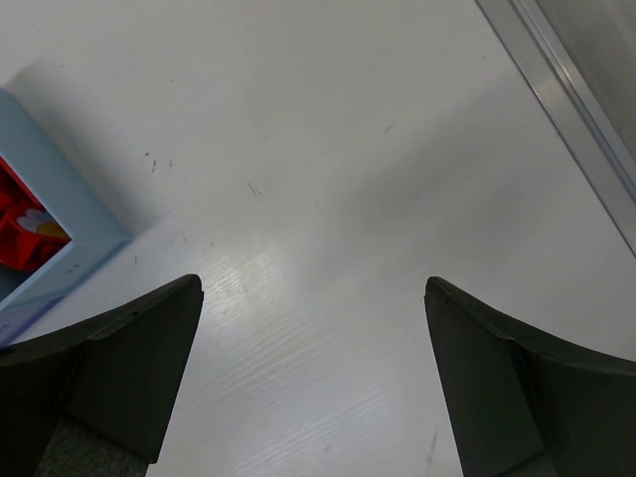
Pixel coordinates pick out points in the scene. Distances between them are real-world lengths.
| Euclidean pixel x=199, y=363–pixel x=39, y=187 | 18cm |
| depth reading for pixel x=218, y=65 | 32cm |
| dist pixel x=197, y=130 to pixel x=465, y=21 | 24cm |
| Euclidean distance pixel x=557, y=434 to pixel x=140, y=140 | 35cm |
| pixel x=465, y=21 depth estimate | 31cm |
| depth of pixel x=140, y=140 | 33cm |
